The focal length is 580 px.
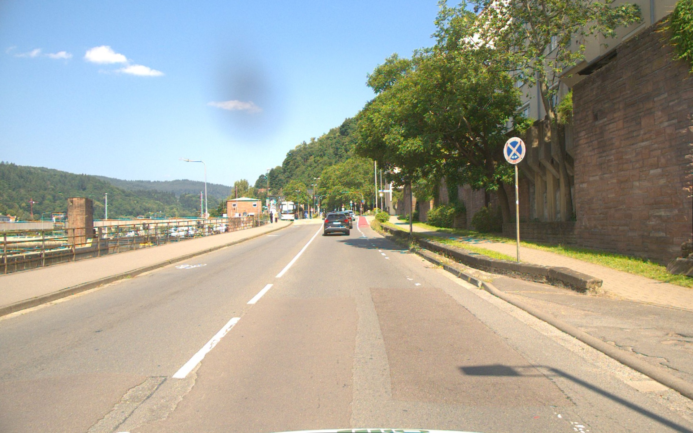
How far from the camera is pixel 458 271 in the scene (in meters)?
14.8

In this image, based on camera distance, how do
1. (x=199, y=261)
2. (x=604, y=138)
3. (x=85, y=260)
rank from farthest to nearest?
(x=199, y=261), (x=85, y=260), (x=604, y=138)

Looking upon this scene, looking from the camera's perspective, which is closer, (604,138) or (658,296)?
(658,296)

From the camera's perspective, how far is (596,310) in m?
8.93

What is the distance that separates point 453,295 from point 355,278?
341 centimetres

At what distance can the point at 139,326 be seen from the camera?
8306mm

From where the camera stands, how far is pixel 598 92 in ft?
56.2

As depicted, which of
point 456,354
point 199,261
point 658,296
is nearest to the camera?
point 456,354

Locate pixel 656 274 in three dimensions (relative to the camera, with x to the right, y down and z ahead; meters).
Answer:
(6.21, 1.19, 11.89)

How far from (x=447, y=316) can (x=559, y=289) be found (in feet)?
11.2

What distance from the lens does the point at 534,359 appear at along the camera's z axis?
20.7 ft

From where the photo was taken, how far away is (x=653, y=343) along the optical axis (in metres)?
6.70

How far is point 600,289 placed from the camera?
10497 mm

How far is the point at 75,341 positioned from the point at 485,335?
5.24 metres

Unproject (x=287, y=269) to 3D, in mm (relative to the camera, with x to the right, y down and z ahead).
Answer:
(-1848, 1531, 16597)

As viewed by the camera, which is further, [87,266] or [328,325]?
[87,266]

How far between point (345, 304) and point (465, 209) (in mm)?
29726

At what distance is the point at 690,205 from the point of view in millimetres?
12862

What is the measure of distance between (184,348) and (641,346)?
16.9ft

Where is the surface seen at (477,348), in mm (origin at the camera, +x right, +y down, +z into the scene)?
(1448, 1495, 6739)

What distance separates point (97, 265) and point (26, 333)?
35.4 feet

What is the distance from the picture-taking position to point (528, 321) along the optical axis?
28.0ft

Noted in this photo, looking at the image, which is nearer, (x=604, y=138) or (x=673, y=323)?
(x=673, y=323)
